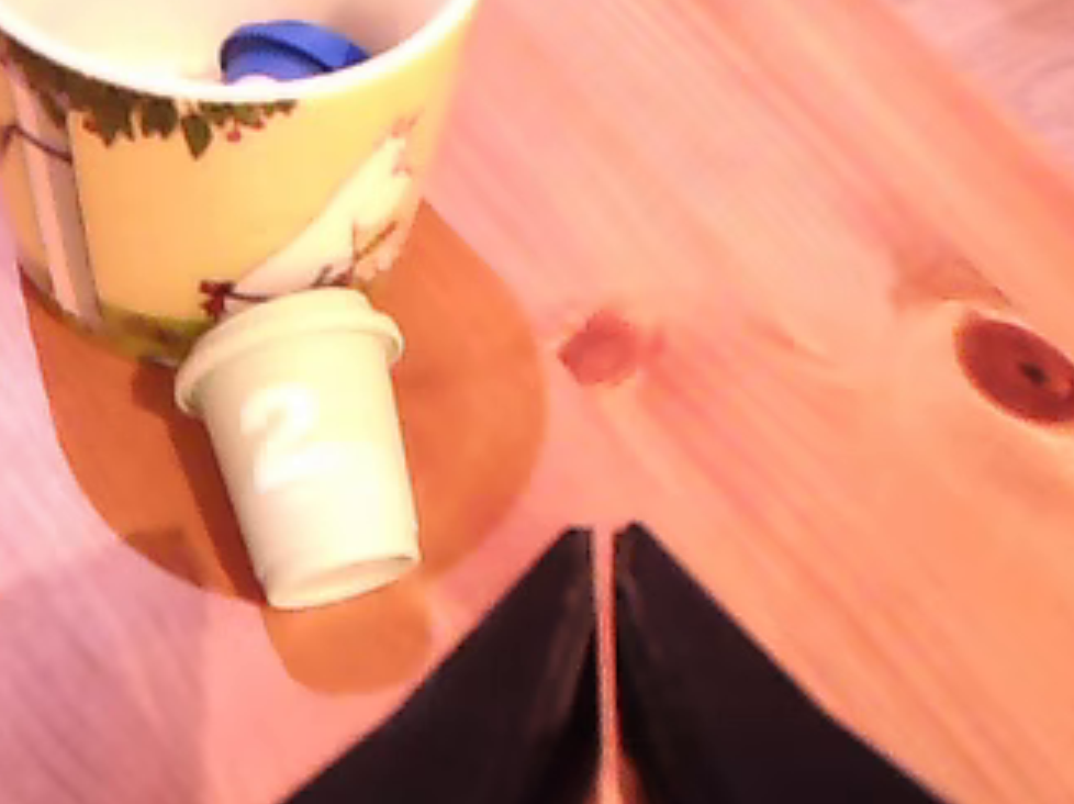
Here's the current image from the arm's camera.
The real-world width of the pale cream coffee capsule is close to 0.028 metres.
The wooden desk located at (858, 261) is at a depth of 0.300 metres.
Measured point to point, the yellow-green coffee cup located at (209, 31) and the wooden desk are 0.135 metres apart.
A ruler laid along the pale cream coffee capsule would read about 0.047 metres.
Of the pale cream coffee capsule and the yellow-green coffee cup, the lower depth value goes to the pale cream coffee capsule.
